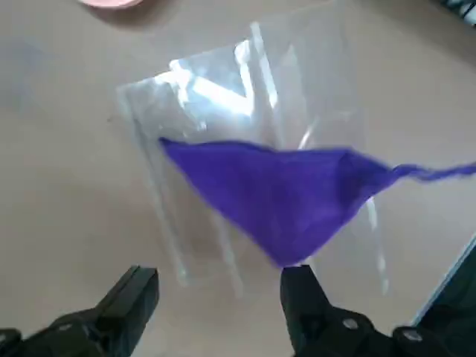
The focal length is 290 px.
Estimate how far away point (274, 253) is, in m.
0.32
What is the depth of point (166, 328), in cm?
46.0
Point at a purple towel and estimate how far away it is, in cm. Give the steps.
Location: (286, 190)
Opposite edges: (311, 254), (318, 149)
Size in pixels = sqrt((318 - 311)^2 + (254 - 149)^2) = 105 px
Physical size ≈ 10.3 cm
Distance from the camera = focal length * physical size / size in pixels = 290 * 10.3 / 105 = 28.4 cm
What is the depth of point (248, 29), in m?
0.37
